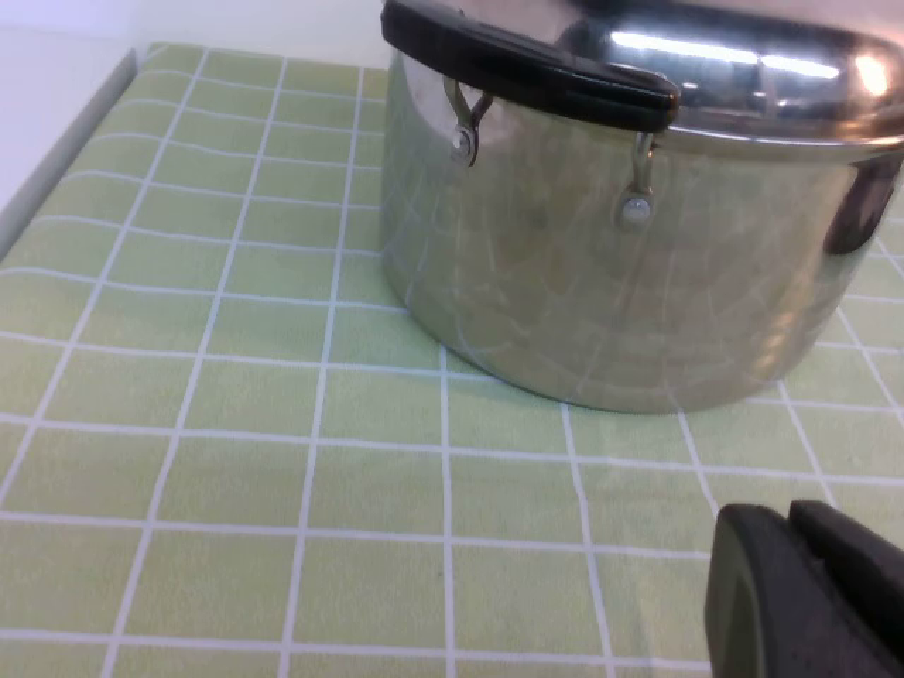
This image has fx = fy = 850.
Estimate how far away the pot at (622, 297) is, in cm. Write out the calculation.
True size ≈ 18.6 cm
Opposite edges: (382, 206), (886, 206)
Apparent size = 886 − 382 = 504 px
Depth = focal length × true size / apparent size = 850 × 18.6 / 504 = 31.4 cm
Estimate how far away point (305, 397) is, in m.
0.335
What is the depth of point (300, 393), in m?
0.337
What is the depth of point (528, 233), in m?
0.288
